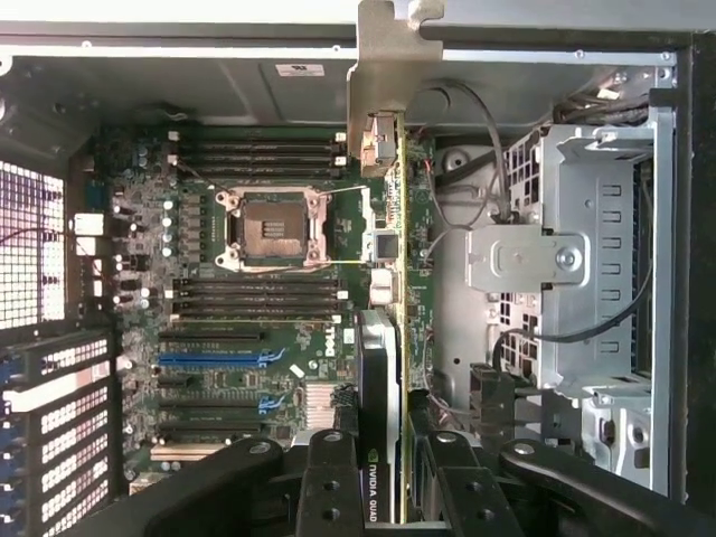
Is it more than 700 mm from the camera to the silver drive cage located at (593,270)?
no

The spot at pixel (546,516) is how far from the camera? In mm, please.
The depth is 94 mm.

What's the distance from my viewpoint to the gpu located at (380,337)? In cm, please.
The gpu located at (380,337) sits about 14.0 cm away.

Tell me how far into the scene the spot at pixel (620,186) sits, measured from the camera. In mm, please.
The depth is 321 mm.

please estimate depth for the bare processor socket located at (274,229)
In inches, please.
Looks like 15.4 in.

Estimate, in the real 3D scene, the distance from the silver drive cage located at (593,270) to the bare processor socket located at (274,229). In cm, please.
roughly 25.9 cm

